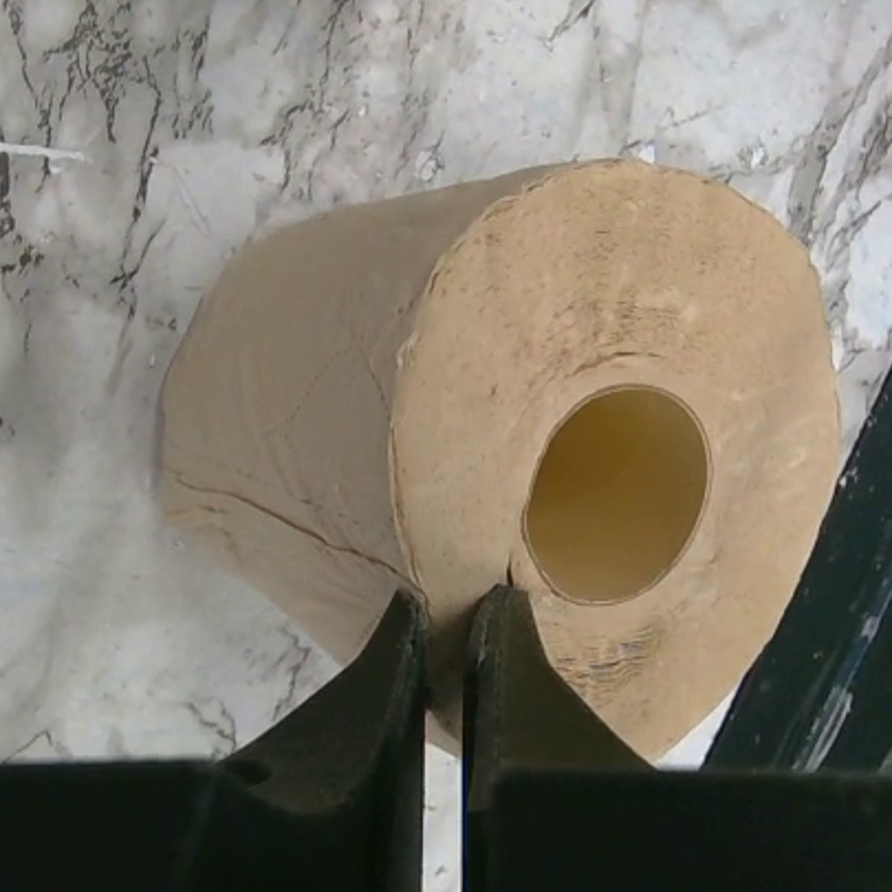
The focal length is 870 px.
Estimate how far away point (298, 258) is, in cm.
16.8
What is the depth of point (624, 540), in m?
0.163
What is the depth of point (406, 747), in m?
0.081
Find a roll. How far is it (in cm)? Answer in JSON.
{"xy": [549, 382], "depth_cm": 13.5}
